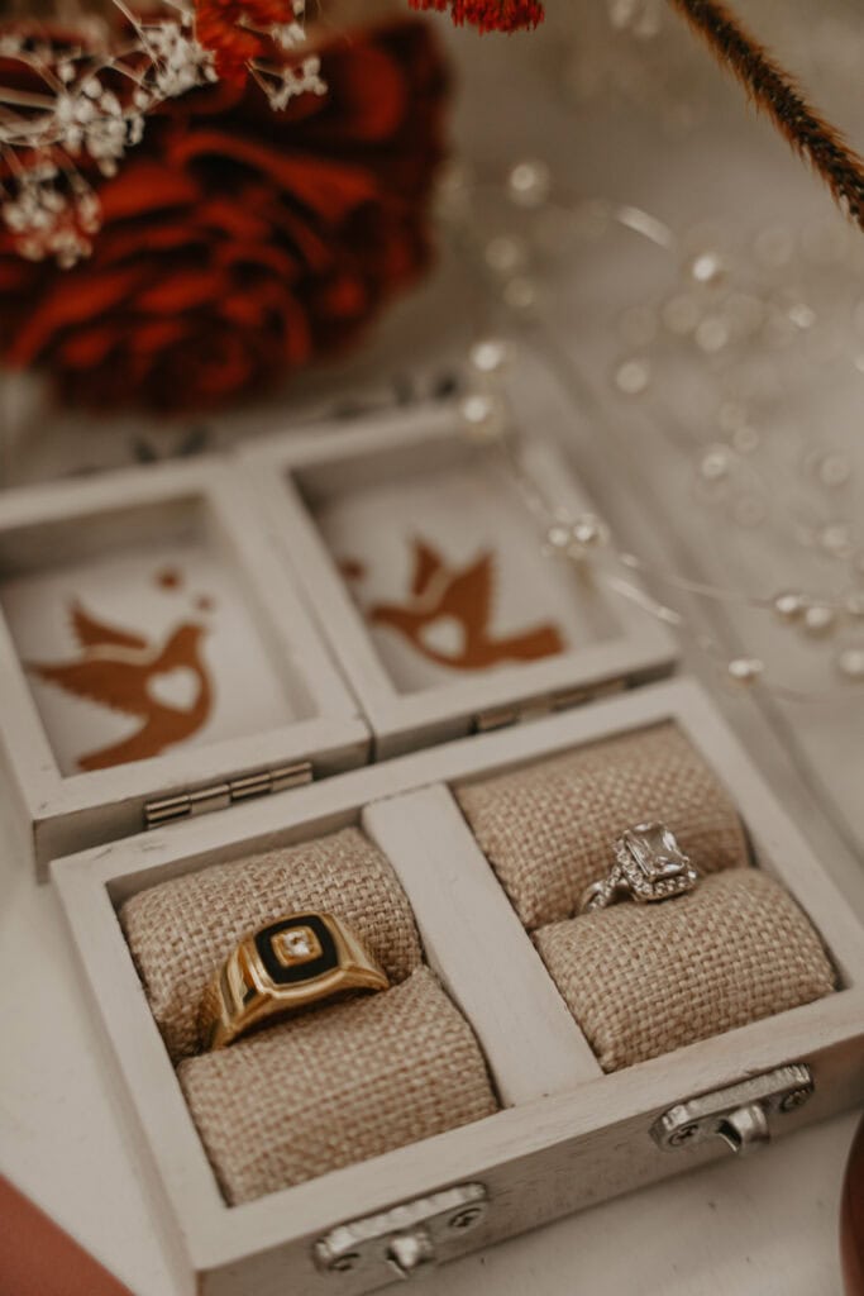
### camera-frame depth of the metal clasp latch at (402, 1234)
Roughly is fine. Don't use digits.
two hundred forty millimetres

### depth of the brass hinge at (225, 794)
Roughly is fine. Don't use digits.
two hundred seventy-seven millimetres

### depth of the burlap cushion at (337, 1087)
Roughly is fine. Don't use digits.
two hundred forty-eight millimetres

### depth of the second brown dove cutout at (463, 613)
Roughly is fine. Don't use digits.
three hundred fourteen millimetres

